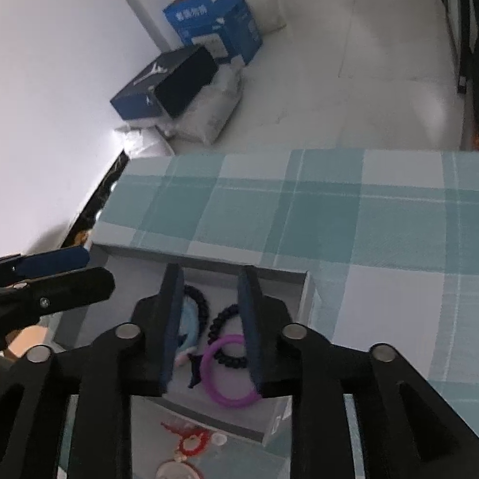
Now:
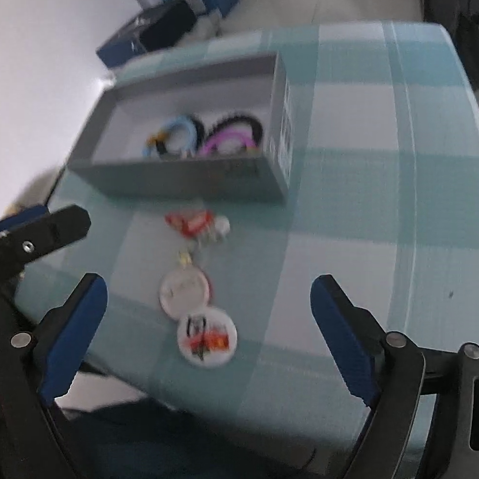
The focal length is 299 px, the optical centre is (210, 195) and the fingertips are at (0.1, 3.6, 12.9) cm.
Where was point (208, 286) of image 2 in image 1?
out of view
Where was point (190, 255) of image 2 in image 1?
[186, 455]
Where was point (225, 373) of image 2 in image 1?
out of view
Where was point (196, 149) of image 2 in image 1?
[198, 341]
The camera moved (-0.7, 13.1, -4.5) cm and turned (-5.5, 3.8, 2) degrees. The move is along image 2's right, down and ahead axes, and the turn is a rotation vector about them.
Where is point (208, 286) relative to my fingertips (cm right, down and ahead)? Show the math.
In image 1: out of view, so can't triangulate
Depth ≈ 20.1 cm
Right of the camera ≈ -0.1 cm
Down from the camera ≈ 6.3 cm
Offset = (right, down, depth) − fingertips = (-0.1, 6.3, 20.1) − (0.1, 3.6, 12.9) = (-0.2, 2.7, 7.2) cm
Between the fingers? no
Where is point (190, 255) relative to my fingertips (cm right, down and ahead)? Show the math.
In image 1: (186, 455)
Lens distortion: too large to triangulate
Depth ≈ 22.2 cm
Right of the camera = (x − centre x) × depth ÷ focal length = (190 − 210) × 22.2 ÷ 299 = -1.5 cm
Down from the camera = (y − centre y) × depth ÷ focal length = (255 − 195) × 22.2 ÷ 299 = 4.5 cm
Offset = (right, down, depth) − fingertips = (-1.5, 4.5, 22.2) − (0.1, 3.6, 12.9) = (-1.6, 0.9, 9.3) cm
Between the fingers? no
